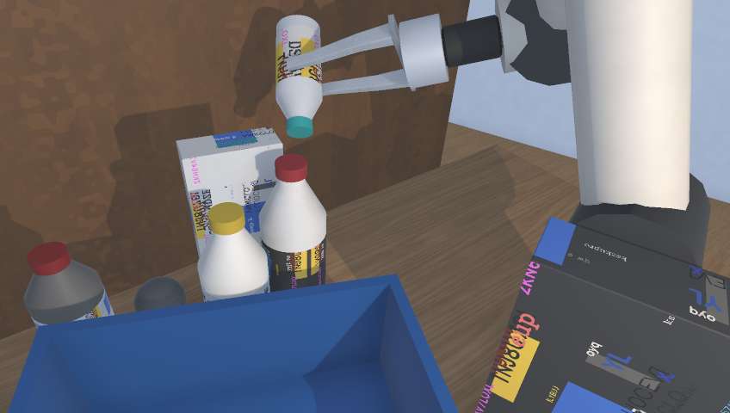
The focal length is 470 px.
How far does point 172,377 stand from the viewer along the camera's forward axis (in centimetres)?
43.2

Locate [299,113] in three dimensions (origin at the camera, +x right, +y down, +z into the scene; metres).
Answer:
(-0.075, -0.106, 0.532)

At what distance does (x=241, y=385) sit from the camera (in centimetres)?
46.5

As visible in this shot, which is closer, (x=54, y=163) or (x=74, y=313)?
(x=74, y=313)

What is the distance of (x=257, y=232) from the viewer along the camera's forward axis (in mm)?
518

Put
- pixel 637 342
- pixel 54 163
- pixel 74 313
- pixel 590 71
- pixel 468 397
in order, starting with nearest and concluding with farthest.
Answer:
pixel 637 342 < pixel 590 71 < pixel 74 313 < pixel 468 397 < pixel 54 163

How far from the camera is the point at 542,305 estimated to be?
12.98 inches

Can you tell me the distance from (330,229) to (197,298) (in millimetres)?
208

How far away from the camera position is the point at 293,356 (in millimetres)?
460

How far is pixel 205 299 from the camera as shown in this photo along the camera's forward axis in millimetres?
436

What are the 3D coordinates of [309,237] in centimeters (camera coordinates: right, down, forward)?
(-5.4, 3.0, 45.3)

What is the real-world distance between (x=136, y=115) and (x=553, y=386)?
56.9cm

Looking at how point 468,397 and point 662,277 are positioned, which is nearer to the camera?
point 662,277

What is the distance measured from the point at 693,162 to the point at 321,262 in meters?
2.494

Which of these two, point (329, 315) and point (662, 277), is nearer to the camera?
point (662, 277)

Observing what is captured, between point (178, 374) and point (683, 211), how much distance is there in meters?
0.453

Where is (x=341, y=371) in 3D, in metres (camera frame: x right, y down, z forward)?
(-0.025, 0.172, 0.489)

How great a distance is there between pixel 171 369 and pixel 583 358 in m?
0.346

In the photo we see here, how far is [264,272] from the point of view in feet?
1.415

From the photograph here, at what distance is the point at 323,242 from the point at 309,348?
0.343 ft

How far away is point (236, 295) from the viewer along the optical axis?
0.417 metres

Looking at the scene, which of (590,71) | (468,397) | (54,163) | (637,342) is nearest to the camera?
(637,342)

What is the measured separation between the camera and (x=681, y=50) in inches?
12.59
